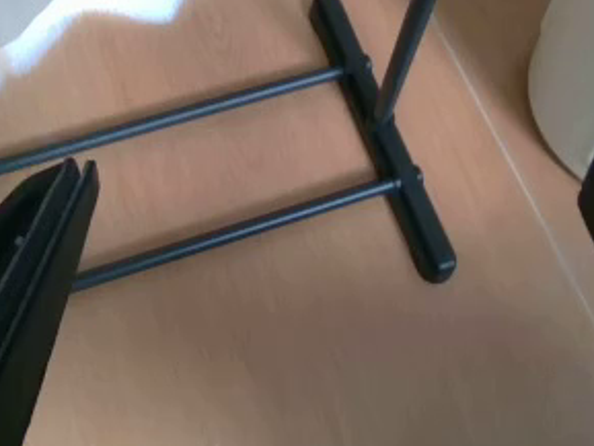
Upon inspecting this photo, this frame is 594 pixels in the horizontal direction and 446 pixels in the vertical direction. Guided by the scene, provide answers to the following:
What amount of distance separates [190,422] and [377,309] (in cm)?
23.0

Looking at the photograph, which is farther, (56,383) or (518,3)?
(518,3)

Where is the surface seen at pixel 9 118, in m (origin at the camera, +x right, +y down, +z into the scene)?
(-0.345, -0.127, 0.798)

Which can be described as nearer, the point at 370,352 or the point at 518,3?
the point at 370,352

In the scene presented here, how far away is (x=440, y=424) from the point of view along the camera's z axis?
698mm

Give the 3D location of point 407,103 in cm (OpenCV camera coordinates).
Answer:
(13.7, -14.8, 82.7)

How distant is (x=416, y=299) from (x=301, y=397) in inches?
6.52

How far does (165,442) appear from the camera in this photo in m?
0.679

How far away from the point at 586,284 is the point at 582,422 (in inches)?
5.94

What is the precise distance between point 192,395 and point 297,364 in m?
0.113

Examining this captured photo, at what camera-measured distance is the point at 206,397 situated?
69.8 centimetres

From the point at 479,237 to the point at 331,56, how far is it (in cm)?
28.4

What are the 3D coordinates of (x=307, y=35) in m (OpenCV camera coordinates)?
(0.013, -0.240, 0.854)

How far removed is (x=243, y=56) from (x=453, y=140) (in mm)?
280

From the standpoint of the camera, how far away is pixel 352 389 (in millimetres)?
708

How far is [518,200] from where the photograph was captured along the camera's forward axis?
789 millimetres

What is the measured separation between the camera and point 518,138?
815mm

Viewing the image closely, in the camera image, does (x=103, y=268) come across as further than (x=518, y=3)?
No

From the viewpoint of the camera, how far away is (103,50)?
839 mm

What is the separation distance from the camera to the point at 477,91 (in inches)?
32.88

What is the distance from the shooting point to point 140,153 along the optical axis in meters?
0.789
